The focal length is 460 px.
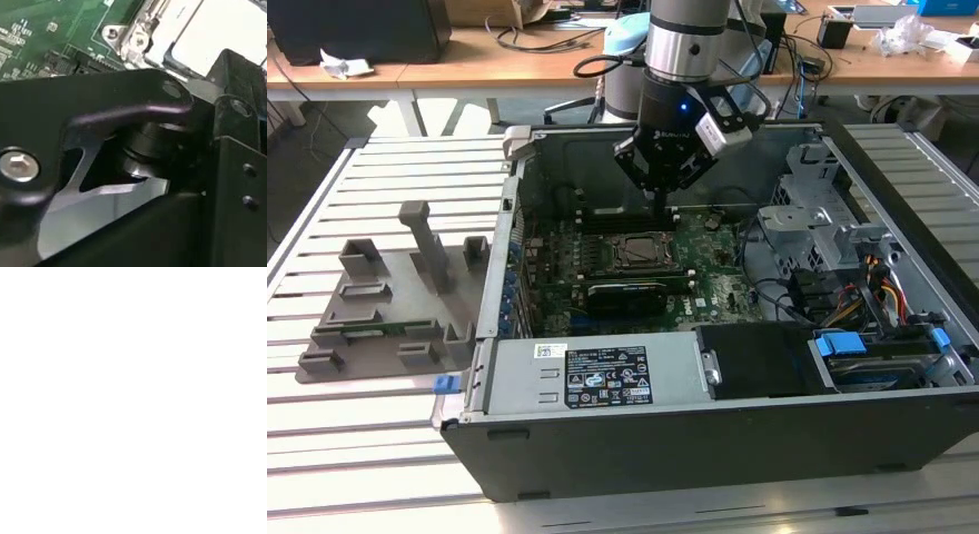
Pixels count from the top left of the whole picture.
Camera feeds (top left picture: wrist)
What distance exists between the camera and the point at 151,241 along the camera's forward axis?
0.079m

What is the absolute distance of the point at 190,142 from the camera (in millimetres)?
116

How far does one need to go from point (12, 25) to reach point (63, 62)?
0.030m

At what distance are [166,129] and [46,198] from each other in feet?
0.146

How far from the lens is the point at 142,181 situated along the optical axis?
0.116m

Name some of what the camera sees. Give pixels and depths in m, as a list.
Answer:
- cpu (229,27): 0.216 m

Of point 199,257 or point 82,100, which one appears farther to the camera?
point 82,100

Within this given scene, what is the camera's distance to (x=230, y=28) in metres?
0.216

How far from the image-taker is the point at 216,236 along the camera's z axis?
74mm

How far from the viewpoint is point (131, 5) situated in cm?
22.0

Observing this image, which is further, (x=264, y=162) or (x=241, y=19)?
(x=241, y=19)

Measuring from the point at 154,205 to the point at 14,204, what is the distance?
0.027 metres

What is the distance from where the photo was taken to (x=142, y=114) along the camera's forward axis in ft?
0.343

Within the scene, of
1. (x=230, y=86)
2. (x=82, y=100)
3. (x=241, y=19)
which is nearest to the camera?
(x=82, y=100)

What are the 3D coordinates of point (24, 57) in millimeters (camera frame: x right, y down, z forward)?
(-54, -38, 236)

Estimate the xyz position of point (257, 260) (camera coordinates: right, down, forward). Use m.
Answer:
(0.020, 0.020, 0.072)

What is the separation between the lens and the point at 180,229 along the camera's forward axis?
8.3cm
